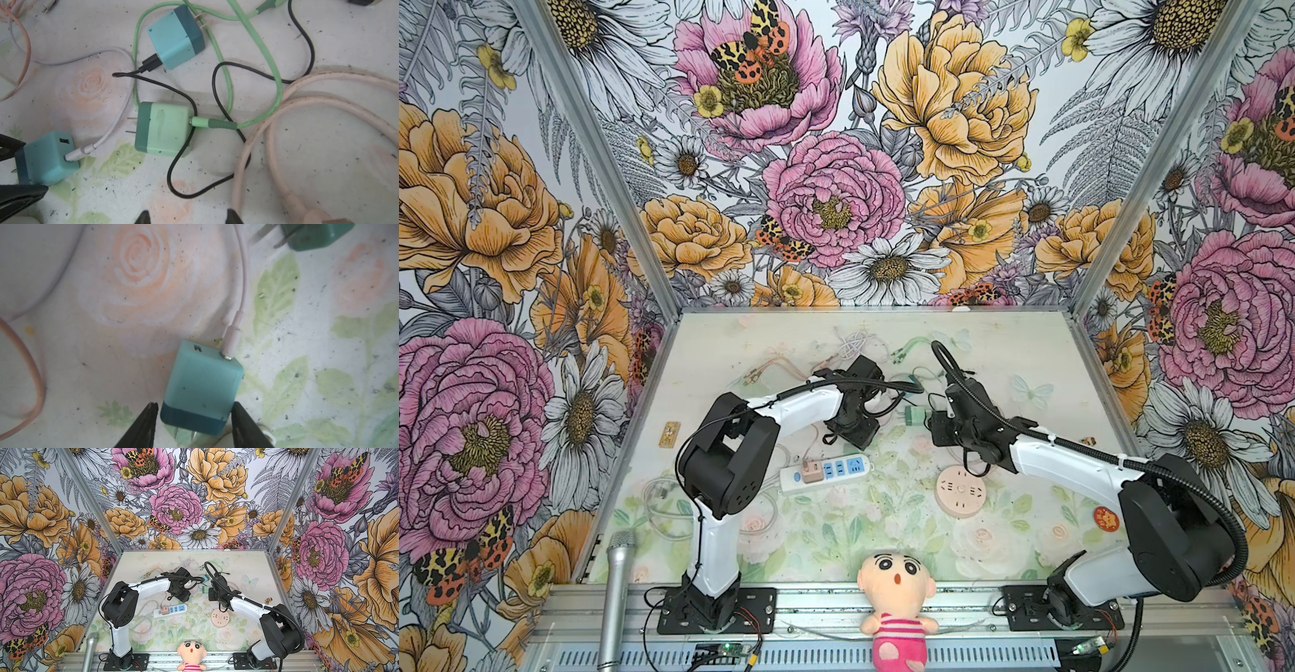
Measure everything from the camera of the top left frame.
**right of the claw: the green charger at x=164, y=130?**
No

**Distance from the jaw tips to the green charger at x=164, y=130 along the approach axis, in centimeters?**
6.8 cm

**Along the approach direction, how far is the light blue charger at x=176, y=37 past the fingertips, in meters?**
0.121 m

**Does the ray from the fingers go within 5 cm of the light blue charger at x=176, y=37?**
No

